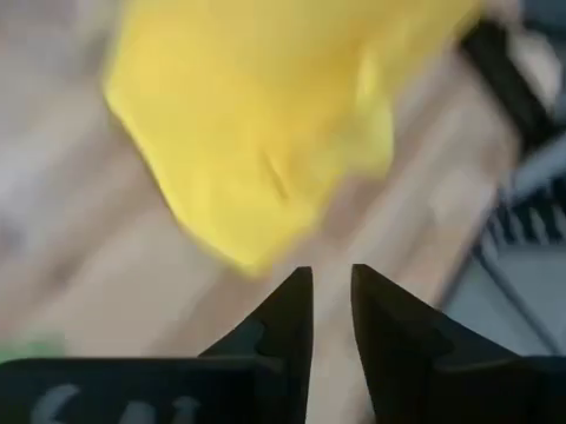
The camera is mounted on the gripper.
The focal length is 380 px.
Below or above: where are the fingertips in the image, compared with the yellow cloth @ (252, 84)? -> below
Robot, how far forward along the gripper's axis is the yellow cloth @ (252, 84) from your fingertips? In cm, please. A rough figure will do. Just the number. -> 33
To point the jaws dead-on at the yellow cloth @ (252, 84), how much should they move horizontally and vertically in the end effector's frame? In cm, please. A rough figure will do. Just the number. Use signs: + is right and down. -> (-6, -5)
